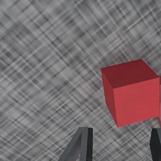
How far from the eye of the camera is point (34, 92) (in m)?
0.25

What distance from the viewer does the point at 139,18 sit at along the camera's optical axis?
238mm

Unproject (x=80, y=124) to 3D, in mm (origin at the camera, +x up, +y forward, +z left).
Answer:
(-48, 282, -1)

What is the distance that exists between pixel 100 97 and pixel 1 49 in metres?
0.11

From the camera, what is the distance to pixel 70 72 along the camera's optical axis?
0.823 feet

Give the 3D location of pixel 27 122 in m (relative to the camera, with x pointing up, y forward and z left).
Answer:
(-0.042, 0.268, 0.053)

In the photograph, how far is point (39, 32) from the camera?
0.747ft

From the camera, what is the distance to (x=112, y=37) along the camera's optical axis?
0.24m

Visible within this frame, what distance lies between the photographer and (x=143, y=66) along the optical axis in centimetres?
24.2

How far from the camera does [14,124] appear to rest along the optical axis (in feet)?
0.87

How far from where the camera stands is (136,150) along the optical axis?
318mm

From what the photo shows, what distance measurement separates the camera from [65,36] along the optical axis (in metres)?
0.23

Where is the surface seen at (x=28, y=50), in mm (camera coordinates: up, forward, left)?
(26, 233, 45)
